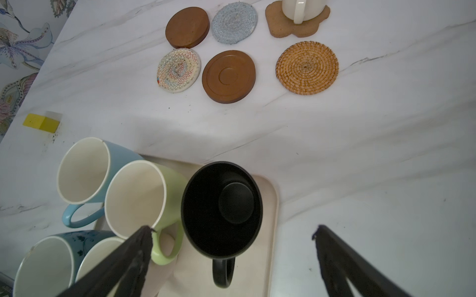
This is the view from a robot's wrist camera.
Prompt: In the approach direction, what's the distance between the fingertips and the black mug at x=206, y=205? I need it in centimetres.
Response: approximately 10.6 centimetres

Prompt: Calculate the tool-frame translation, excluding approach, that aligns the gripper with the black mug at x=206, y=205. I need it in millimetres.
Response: 38 millimetres left and 87 millimetres down

